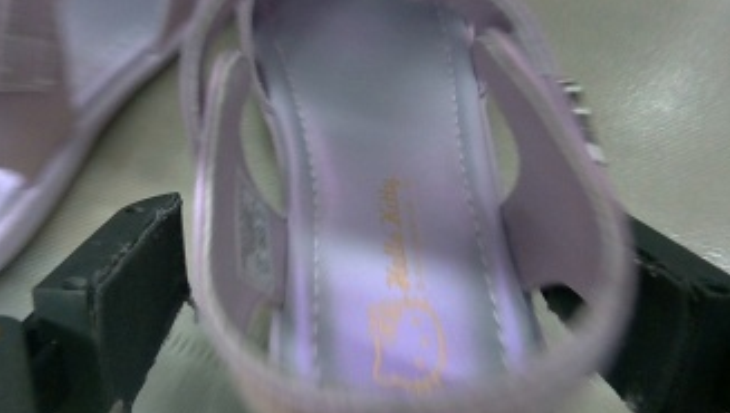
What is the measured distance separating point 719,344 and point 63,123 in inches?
5.25

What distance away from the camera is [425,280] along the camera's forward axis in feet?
0.311

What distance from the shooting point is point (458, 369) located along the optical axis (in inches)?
3.39

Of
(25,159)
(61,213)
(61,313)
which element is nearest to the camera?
(61,313)

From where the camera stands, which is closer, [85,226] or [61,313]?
[61,313]

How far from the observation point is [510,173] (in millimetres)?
118

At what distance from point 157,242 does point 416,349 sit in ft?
0.158

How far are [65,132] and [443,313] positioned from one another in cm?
10.0

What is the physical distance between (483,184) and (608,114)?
0.063m

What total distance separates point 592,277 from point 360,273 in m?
0.040

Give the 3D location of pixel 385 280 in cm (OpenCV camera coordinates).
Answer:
(0.4, 1.4, 9.5)

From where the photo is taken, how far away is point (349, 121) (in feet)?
0.394

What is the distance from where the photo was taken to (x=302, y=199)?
4.03 inches

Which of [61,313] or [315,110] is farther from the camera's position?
[315,110]

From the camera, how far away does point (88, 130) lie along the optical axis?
0.127 m

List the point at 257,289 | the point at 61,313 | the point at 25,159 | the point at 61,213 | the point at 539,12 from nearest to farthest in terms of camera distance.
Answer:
1. the point at 61,313
2. the point at 257,289
3. the point at 25,159
4. the point at 61,213
5. the point at 539,12

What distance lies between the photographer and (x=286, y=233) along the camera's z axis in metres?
0.097

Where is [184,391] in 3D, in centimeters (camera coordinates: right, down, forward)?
(-3.9, 4.0, 10.2)

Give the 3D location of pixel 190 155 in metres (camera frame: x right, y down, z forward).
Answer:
(-0.049, -0.015, 0.133)

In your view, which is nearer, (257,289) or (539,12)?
(257,289)

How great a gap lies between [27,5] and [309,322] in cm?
8.2

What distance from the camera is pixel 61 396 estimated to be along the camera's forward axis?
0.199 feet

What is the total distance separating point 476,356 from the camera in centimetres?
8.7
